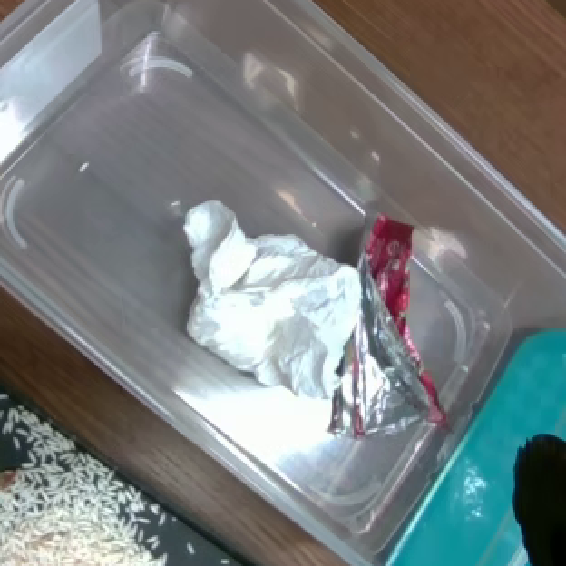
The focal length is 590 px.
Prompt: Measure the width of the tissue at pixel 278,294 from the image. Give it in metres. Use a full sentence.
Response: The estimated width of the tissue at pixel 278,294 is 0.089 m.

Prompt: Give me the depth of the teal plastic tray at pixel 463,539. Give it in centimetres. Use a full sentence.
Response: The teal plastic tray at pixel 463,539 sits 35.8 cm from the camera.

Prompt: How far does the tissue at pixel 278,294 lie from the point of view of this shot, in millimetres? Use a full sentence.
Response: The distance between the lens and the tissue at pixel 278,294 is 315 mm.

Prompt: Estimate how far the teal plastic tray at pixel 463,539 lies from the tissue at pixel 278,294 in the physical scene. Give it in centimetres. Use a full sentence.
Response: From the tissue at pixel 278,294 to the teal plastic tray at pixel 463,539 it is 19.8 cm.

